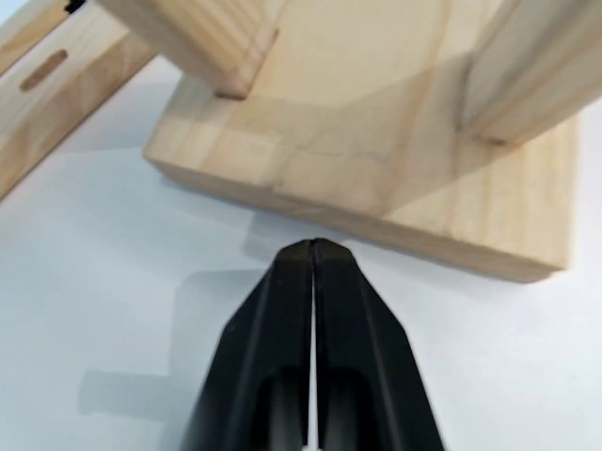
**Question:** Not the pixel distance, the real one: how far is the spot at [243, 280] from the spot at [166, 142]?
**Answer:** Around 6.2 centimetres.

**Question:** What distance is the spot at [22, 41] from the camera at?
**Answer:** Around 18.6 centimetres.

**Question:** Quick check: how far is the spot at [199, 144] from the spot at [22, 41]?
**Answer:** Around 19.7 centimetres.

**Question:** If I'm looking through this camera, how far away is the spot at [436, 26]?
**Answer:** Around 10.3 centimetres.

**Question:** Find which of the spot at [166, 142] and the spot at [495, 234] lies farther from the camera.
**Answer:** The spot at [166, 142].

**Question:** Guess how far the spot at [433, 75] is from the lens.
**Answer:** Around 9.8 centimetres.

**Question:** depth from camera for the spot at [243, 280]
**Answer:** Around 11.3 centimetres.

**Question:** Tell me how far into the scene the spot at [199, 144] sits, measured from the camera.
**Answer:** Around 10.8 centimetres.

